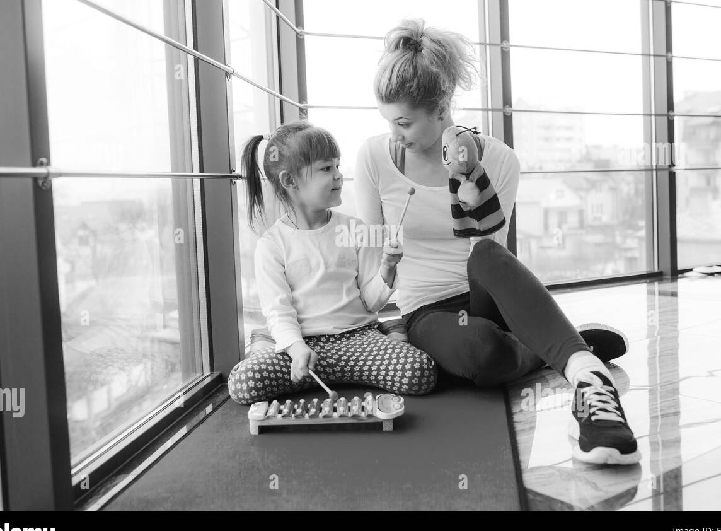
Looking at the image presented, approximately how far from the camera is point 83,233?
3.94 feet

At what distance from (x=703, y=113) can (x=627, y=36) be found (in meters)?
0.67

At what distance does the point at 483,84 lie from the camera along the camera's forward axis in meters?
3.03

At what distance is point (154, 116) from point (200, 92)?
220mm

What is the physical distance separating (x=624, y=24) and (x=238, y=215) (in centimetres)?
260

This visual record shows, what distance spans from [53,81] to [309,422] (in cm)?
79

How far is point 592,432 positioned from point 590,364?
162mm

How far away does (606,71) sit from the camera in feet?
11.1

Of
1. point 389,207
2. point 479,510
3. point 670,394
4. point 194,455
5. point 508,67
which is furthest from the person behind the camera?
point 508,67

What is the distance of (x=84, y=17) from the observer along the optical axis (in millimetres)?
1210

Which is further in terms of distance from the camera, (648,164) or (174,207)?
(648,164)

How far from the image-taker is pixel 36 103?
93 centimetres

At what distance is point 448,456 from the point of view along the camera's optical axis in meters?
1.23

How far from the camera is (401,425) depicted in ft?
4.60

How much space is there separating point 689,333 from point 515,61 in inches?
61.7

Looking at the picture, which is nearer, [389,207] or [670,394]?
[670,394]

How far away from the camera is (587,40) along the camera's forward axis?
3.34 m

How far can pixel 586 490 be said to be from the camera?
1062 mm

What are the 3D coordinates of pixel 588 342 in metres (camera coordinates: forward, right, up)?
(1.75, 0.59, -0.20)

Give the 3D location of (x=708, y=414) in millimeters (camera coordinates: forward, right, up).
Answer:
(1386, 720, -307)

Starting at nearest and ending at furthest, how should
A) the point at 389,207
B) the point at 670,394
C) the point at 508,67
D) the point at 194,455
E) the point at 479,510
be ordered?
1. the point at 479,510
2. the point at 194,455
3. the point at 670,394
4. the point at 389,207
5. the point at 508,67

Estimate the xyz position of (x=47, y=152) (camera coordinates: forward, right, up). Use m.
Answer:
(0.94, -0.44, 0.16)

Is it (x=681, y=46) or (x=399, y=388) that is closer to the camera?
(x=399, y=388)
